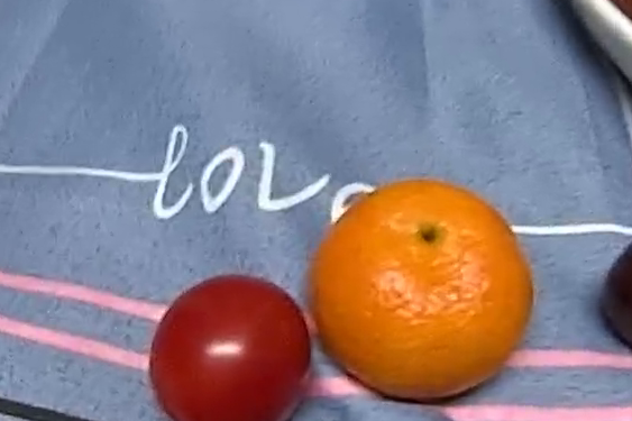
Question: With the gripper camera fixed, should the orange fruit at (417, 278) be shifted right or left to centre it horizontally?
Answer: left

Question: For grasp planning: is the width of the orange fruit at (417, 278) more than 20 mm? Return a boolean.
Answer: true

